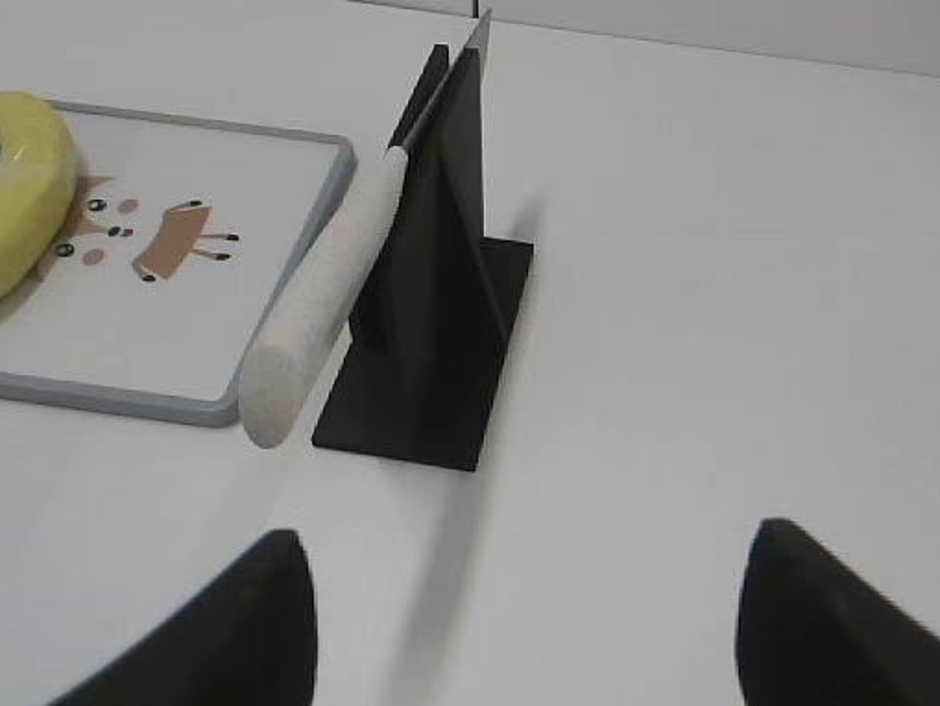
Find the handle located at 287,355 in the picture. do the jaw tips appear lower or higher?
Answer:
lower
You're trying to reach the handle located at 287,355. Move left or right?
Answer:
left
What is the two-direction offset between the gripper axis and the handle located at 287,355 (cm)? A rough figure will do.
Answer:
left by 7 cm and down by 2 cm
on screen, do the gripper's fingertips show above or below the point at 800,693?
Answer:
above
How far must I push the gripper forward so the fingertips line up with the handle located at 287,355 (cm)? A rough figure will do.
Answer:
roughly 15 cm
